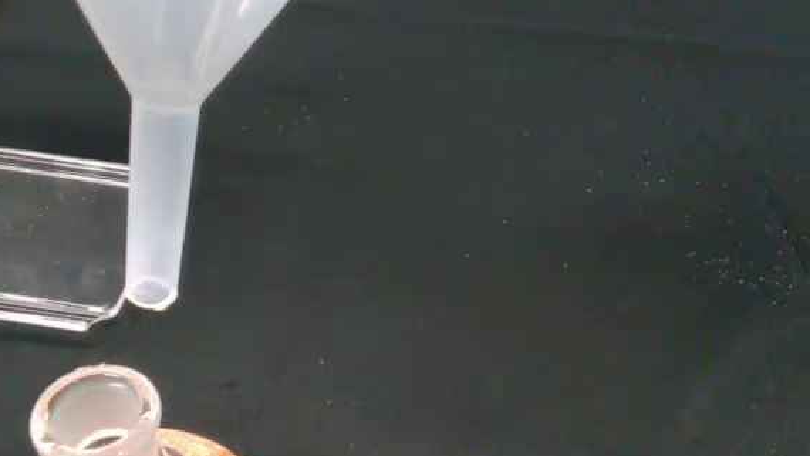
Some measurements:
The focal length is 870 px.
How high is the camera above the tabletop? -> Approx. 244 millimeters
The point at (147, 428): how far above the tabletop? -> Approx. 89 millimeters
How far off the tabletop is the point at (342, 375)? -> Approx. 0 millimeters
